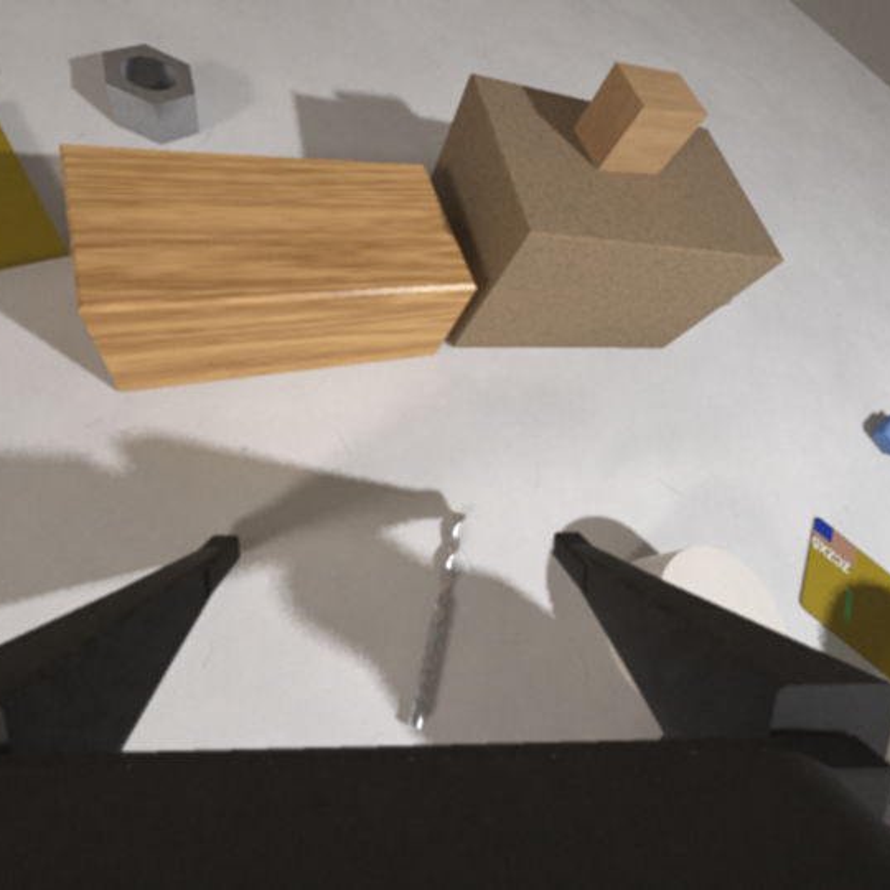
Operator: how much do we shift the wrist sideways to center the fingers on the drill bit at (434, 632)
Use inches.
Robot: right by 0.5 in
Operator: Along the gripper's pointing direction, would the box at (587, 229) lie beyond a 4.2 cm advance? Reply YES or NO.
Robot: NO
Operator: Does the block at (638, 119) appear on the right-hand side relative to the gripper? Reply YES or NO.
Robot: YES
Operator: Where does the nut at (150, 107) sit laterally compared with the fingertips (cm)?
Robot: left by 9.7 cm
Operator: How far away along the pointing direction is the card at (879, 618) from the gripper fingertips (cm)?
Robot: 5.6 cm
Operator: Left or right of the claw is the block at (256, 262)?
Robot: left
